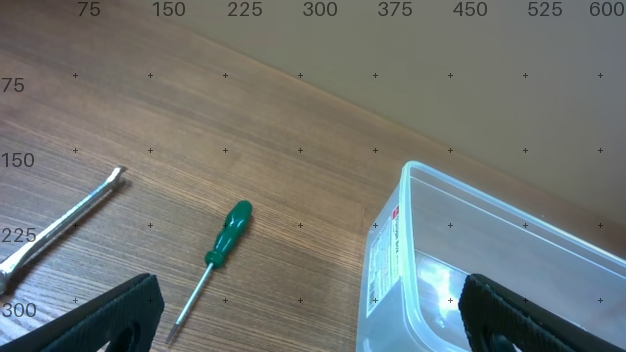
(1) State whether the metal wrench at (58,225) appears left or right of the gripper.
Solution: Left.
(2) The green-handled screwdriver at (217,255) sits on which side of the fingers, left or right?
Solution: Left.
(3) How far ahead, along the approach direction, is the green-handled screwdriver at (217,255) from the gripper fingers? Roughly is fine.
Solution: About 5 in.
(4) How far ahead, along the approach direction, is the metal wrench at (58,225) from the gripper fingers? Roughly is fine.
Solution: About 5 in.
